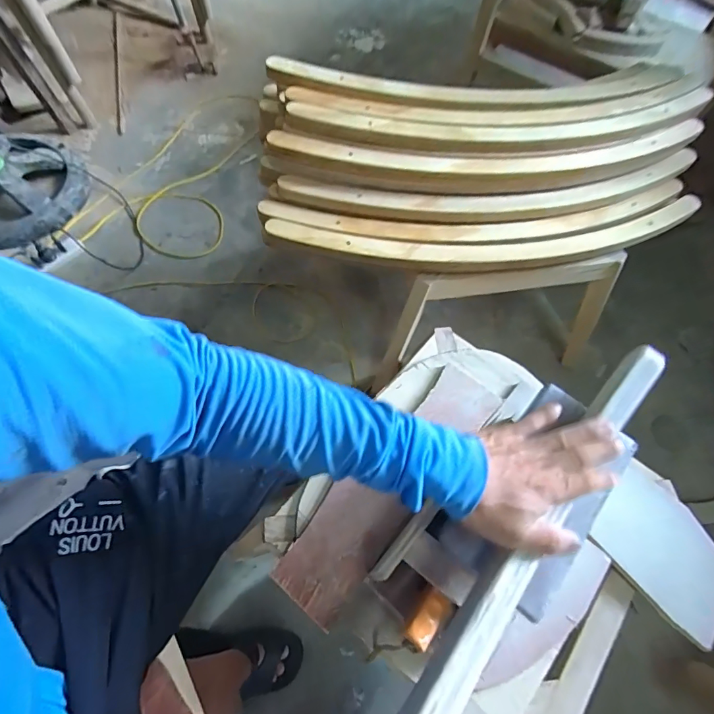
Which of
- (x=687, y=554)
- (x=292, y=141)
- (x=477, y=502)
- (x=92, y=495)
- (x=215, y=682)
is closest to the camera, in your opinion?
(x=477, y=502)

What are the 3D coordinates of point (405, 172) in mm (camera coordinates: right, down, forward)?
(89, -339, 783)

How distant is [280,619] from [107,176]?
1403 mm

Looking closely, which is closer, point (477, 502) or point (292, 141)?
point (477, 502)

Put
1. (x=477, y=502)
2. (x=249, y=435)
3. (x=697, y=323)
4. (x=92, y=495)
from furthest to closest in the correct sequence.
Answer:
(x=697, y=323) > (x=92, y=495) > (x=477, y=502) > (x=249, y=435)

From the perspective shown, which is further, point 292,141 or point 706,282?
point 706,282

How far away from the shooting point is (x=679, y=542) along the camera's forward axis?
0.599 m

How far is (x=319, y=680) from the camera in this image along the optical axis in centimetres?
82.6

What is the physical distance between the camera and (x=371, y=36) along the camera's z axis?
2.054 metres

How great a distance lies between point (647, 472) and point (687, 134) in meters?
0.730

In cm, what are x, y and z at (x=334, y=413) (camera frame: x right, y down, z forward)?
(-1.7, 4.5, 33.4)

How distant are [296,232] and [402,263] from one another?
0.199 m

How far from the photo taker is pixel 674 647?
0.866 m

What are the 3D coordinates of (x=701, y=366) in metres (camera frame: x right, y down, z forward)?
(1.009, 0.028, 1.244)

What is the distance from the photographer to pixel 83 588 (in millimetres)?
388

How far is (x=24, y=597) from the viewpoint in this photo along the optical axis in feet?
1.206

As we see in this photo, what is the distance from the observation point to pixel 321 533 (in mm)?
557

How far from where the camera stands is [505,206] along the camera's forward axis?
2.693 feet

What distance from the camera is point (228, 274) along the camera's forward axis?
1245mm

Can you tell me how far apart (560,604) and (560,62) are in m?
1.813

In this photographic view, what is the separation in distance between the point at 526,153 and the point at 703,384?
2.934 ft

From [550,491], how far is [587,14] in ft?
6.031

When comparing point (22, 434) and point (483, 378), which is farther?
point (483, 378)
